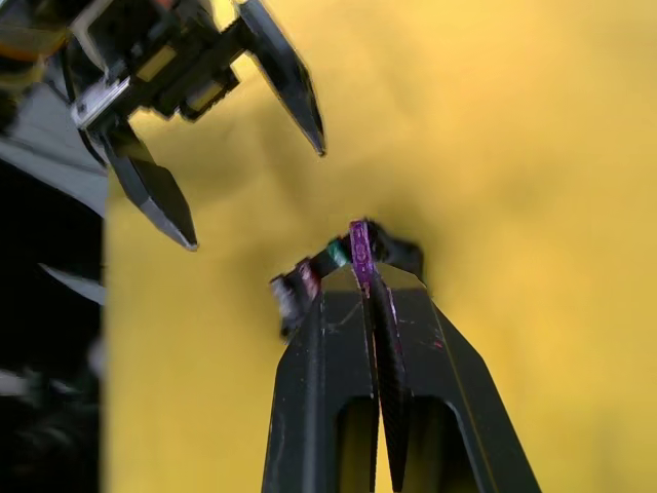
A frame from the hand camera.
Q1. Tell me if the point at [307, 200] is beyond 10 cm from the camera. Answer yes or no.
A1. yes

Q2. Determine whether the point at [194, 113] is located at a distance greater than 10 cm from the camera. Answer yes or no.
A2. yes

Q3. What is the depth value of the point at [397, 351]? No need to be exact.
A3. 6 cm

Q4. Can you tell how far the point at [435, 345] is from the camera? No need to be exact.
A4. 7 cm

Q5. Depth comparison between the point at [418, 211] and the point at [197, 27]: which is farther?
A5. the point at [418, 211]

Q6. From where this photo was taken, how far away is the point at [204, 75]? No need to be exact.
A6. 20 cm

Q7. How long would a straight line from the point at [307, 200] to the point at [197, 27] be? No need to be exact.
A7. 11 cm

